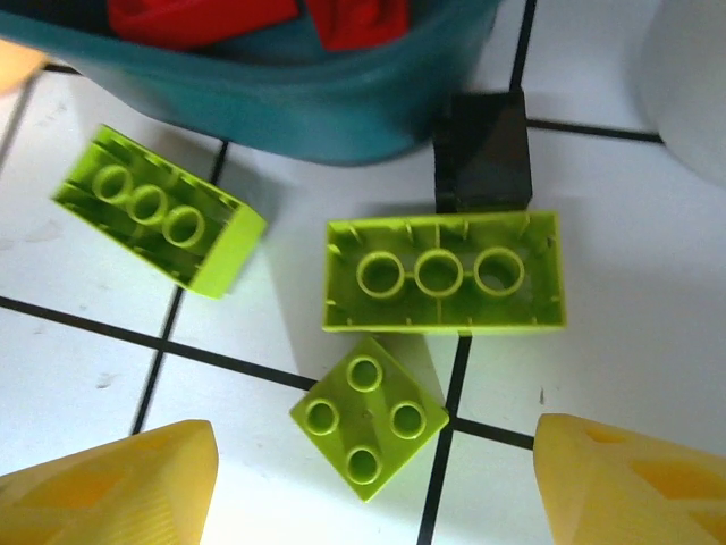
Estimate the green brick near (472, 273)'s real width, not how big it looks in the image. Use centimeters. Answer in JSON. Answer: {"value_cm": 3.2}
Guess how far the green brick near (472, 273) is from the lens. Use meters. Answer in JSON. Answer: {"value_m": 0.122}
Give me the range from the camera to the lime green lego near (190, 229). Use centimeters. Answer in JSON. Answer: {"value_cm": 14.5}
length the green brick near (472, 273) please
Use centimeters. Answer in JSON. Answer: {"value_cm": 6.2}
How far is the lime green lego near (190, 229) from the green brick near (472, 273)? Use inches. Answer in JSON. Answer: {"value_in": 3.5}
